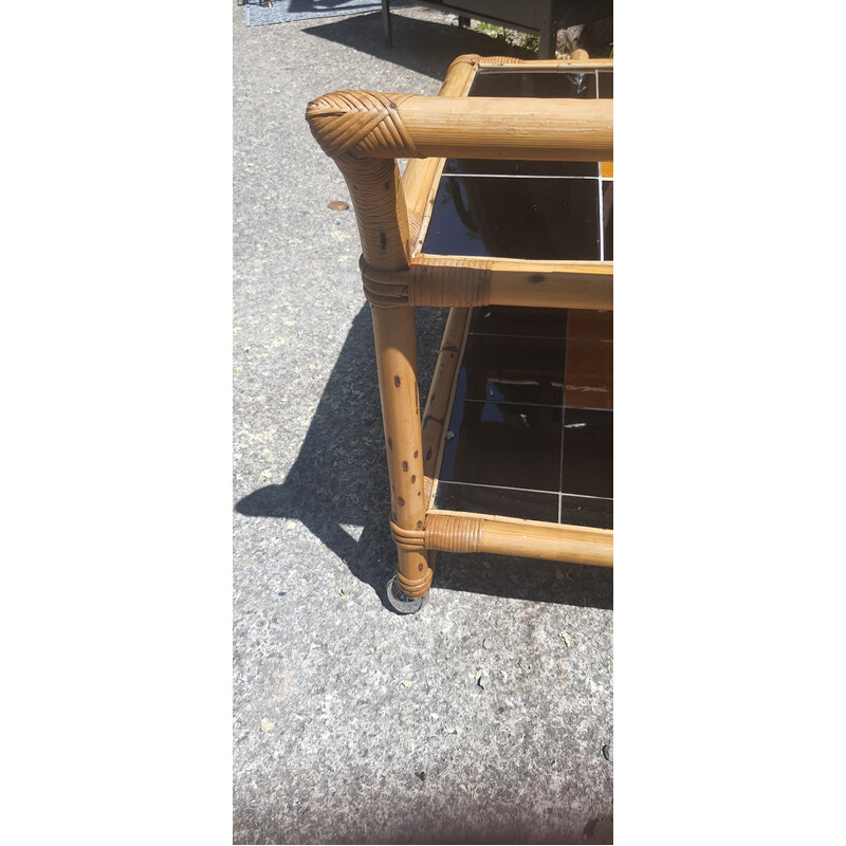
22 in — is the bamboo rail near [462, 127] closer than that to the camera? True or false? False.
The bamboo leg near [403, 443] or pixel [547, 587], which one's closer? The bamboo leg near [403, 443].
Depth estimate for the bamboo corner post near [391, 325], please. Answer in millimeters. 1034 mm.
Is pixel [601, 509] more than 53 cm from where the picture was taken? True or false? True.
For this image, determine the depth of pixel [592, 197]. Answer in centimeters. 122.2 cm.
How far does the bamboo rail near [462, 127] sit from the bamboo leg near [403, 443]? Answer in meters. 0.437 m.
